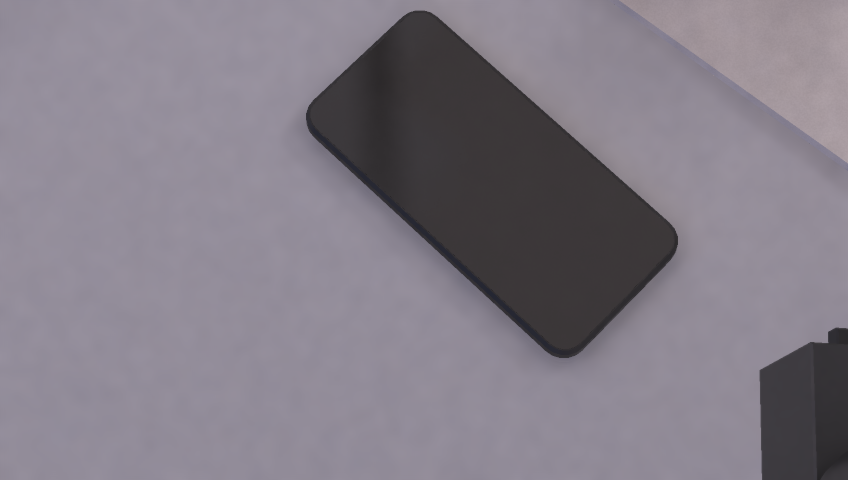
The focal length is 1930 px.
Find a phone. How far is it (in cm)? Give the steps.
Pixel: (492, 183)
Edge pixels: (359, 58), (626, 304)
Apparent size = √((626 − 359)² + (304 − 58)²) = 363 px
Real size ≈ 15.5 cm
Distance from the camera = focal length × real size / apparent size = 1930 × 15.5 / 363 = 82.4 cm
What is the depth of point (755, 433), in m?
0.779
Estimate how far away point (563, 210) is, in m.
0.800
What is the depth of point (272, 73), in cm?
82.7
